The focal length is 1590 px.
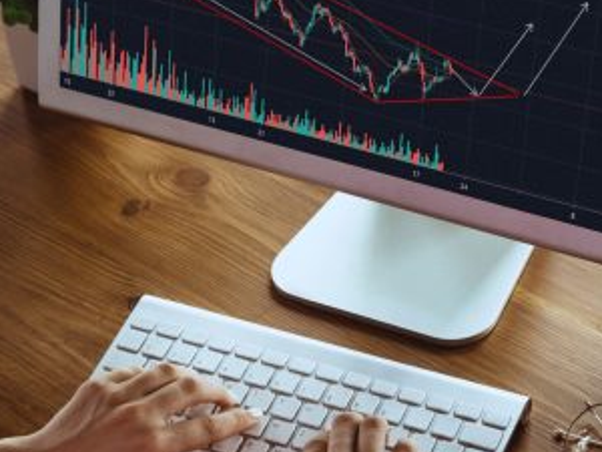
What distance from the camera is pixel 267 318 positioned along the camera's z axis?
121 centimetres

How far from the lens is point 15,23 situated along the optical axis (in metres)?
1.34

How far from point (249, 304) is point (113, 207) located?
0.17 metres

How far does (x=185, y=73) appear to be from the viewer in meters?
1.19

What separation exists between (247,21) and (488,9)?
0.61 feet

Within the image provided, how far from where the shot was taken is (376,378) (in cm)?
113

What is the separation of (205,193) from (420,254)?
0.20m

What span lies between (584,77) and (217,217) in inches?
15.0

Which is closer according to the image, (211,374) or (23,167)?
(211,374)

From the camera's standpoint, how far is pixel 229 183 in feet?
4.38

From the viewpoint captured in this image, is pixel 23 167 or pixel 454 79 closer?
pixel 454 79

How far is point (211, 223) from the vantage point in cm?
130

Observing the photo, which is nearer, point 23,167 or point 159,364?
point 159,364

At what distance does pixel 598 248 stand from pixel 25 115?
1.87 feet

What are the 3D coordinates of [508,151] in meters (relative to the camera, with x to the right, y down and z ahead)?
(0.14, -0.05, 1.08)

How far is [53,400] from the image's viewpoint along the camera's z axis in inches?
46.1

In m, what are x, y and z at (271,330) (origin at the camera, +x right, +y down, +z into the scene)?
(-0.02, 0.08, 1.18)

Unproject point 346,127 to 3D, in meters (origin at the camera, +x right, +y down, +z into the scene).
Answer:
(0.03, -0.07, 1.14)

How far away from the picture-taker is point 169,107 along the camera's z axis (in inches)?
47.4

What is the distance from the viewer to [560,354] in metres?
1.16

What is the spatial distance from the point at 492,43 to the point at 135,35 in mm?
285
